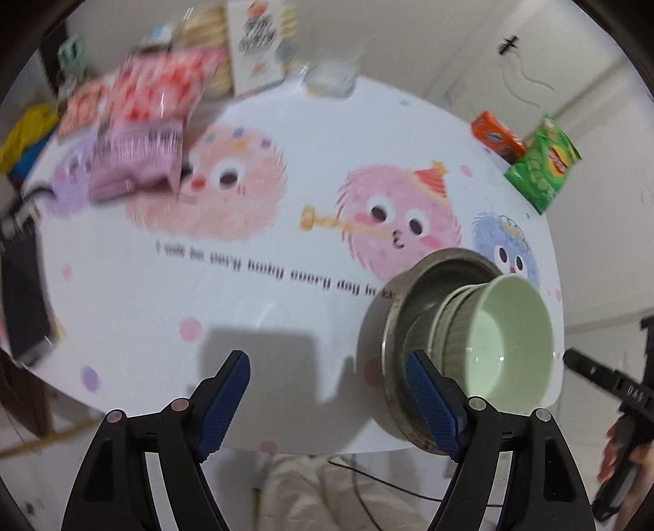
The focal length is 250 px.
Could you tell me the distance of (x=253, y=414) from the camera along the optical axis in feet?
0.59

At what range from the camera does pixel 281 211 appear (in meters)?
0.23

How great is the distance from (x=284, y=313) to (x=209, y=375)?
8.2 centimetres

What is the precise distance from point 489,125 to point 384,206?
12.89 inches

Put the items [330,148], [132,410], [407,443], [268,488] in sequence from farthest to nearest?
[268,488]
[330,148]
[407,443]
[132,410]

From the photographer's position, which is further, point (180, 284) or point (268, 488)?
point (268, 488)

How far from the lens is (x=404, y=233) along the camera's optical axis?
0.26m

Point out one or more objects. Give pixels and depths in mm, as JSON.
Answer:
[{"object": "steel bowl", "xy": [393, 327], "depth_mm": 168}, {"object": "green bowl", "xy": [507, 335], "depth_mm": 178}, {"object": "tablecloth", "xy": [286, 311], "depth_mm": 206}]

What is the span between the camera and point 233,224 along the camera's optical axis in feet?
0.69

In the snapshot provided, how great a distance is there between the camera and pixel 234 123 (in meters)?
0.24

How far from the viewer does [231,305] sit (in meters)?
0.20

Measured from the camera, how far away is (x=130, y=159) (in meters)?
0.15

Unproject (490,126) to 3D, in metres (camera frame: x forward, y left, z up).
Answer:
(0.324, -0.300, 0.299)

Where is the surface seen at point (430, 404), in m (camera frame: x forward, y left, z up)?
(0.081, -0.038, -0.044)

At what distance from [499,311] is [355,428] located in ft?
0.53

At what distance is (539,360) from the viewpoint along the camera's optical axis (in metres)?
0.15

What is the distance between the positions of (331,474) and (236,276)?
0.70 meters

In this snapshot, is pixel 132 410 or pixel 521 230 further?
pixel 521 230
